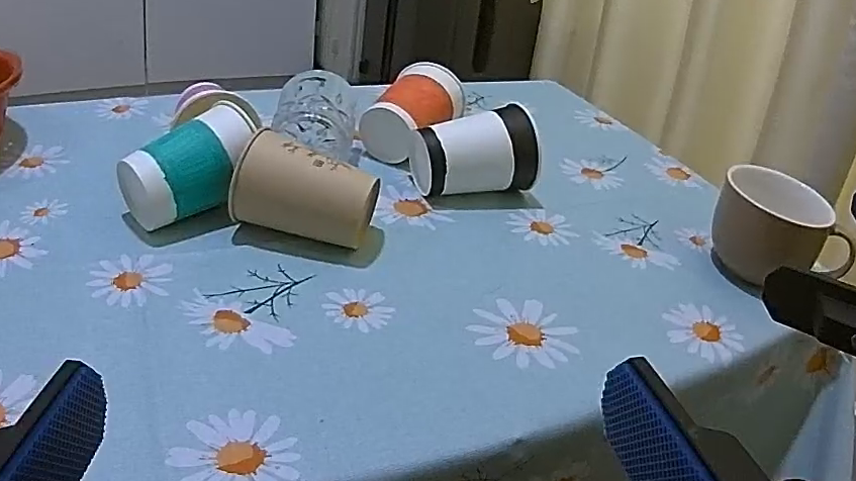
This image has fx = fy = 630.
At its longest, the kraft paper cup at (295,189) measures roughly 9.3cm.
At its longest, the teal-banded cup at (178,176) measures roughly 10.4cm.
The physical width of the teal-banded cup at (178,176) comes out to 6.2cm.
